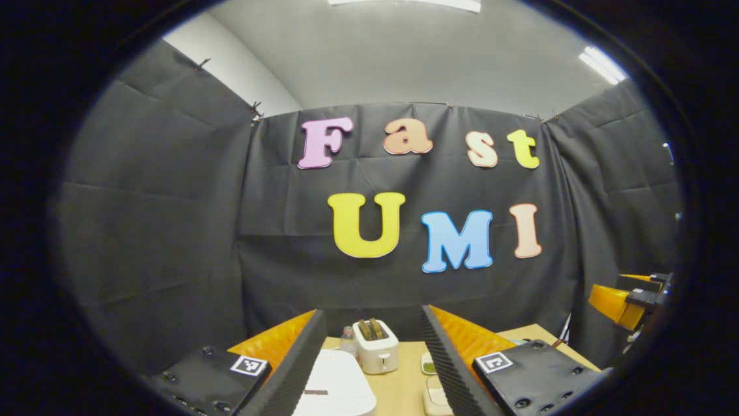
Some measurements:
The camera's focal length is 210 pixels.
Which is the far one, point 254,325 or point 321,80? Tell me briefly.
That's point 321,80.
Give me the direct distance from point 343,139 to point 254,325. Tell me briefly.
Roughly 133.1 cm.
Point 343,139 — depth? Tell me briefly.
The camera is 112.0 cm from point 343,139.
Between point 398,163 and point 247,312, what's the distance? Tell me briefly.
~127.4 cm
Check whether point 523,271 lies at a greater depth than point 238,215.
No.
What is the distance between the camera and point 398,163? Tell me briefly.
That's 104.4 cm.
